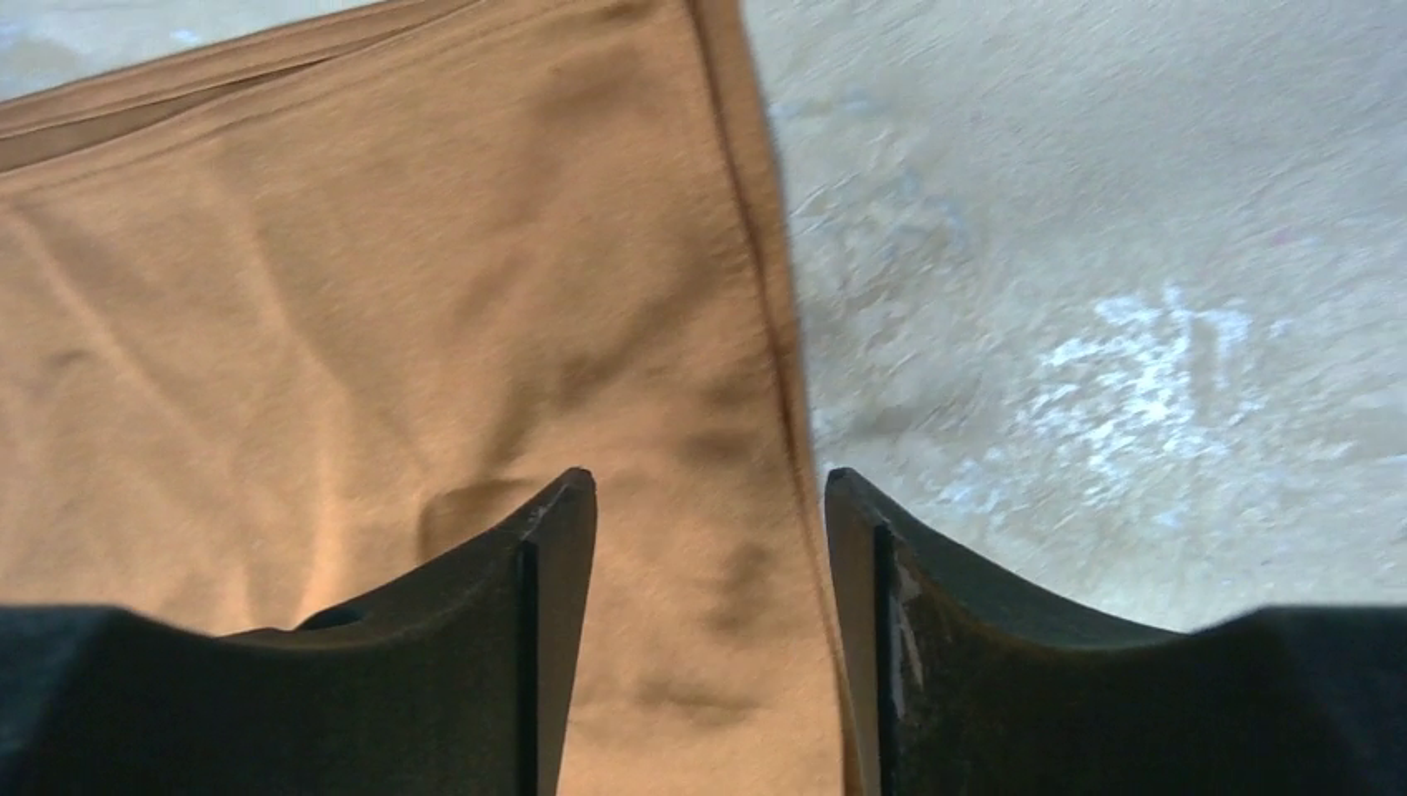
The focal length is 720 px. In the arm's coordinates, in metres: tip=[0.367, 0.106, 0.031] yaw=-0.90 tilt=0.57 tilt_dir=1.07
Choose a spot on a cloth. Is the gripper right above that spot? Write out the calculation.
Cloth: pixel (397, 281)
Spot straight below the gripper: (733, 440)
Error right in the image: about -0.084 m
Error up in the image: about 0.034 m
Image right, in the arm's axes = (cos(yaw), sin(yaw)) = (cos(-0.90), sin(-0.90)) = (0.622, -0.783)
Image up, in the arm's axes = (-sin(yaw), cos(yaw)) = (0.783, 0.622)
Move = error right * image right + error up * image up = -0.084 * (0.622, -0.783) + 0.034 * (0.783, 0.622) = (-0.026, 0.087) m
Goal = tip + move = (0.367, 0.106) + (-0.026, 0.087) = (0.341, 0.193) m
Length of the move = sqrt((-0.026)^2 + 0.087^2) = 0.091 m
Lined up (within 0.02 m)? 0.091 >= 0.02, so no
